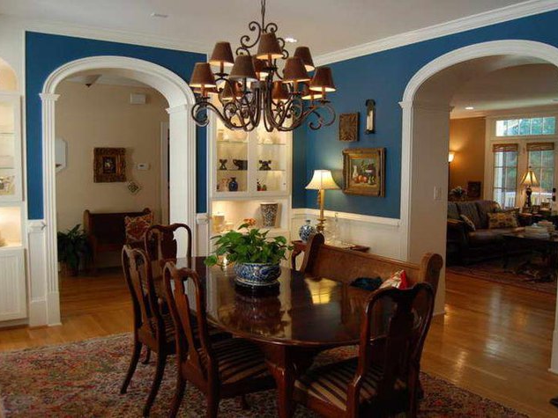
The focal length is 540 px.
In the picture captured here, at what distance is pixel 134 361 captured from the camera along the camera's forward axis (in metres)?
3.45

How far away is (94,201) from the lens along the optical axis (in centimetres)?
739

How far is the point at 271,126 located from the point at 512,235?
5.20 m

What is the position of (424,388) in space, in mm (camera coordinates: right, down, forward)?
(964, 1192, 3593)

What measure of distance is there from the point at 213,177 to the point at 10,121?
77.2 inches

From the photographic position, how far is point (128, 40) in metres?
5.06

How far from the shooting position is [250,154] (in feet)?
19.5

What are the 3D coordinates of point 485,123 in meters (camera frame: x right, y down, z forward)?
(4.24, -1.76, 11.16)

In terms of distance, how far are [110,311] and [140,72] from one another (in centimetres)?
236

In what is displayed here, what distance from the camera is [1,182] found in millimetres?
4670

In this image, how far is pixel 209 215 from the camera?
5.66m

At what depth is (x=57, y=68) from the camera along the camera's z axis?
4.77 meters

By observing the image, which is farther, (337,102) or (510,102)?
(510,102)

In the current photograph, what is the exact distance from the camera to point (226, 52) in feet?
10.6

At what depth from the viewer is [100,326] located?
4846 mm

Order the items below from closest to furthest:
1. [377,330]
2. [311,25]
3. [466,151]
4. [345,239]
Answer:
[377,330] < [311,25] < [345,239] < [466,151]

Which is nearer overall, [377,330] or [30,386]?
[377,330]

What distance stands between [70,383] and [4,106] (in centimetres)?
249

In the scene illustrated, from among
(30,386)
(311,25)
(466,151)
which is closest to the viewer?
(30,386)

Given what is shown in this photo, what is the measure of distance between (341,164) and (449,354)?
2.37 meters

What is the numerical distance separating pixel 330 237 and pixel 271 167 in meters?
1.05

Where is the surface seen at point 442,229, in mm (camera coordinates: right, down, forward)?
(1626, 202, 5408)

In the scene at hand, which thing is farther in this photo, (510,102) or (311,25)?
(510,102)
